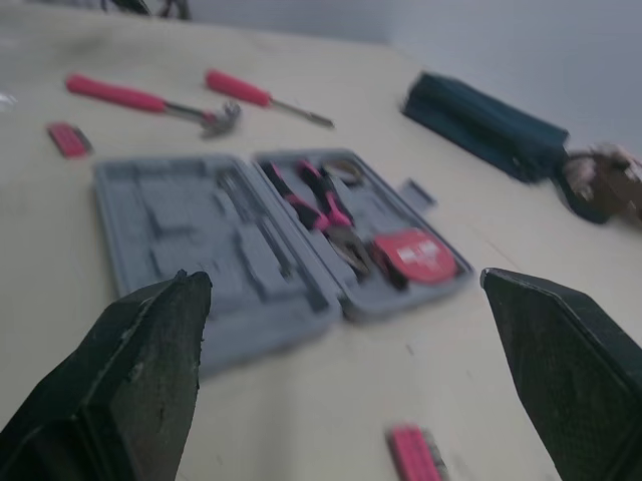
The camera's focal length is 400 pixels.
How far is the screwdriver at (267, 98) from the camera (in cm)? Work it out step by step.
True span ≈ 16.8 cm
Opposite edges: (206, 76), (332, 122)
Span in pixels = √((332 − 206)² + (122 − 76)²) = 134 px
Distance = focal length × true span / span in pixels = 400 × 16.8 / 134 = 50.1 cm
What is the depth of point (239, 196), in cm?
32.0
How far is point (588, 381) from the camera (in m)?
0.06
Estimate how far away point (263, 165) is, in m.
0.37
